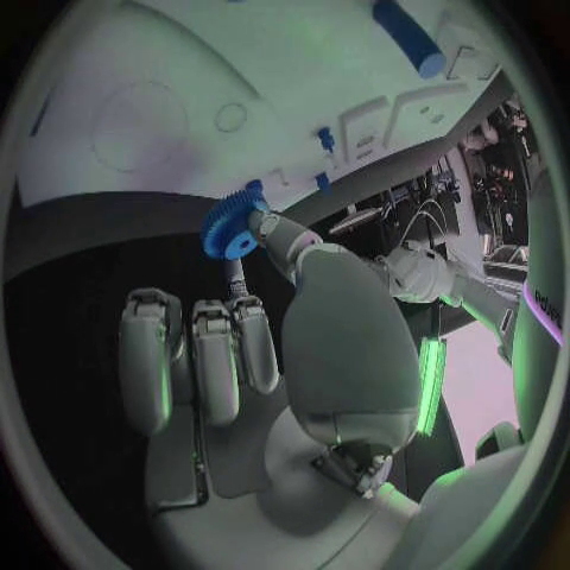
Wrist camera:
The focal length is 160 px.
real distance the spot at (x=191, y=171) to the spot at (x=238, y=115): 6.2 cm
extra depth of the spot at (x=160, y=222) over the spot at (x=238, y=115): 8.2 cm
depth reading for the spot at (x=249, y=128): 10.8 cm
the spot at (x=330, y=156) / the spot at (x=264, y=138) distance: 11.7 cm
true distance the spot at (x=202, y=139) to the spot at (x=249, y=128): 3.9 cm
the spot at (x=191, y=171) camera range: 12.2 cm
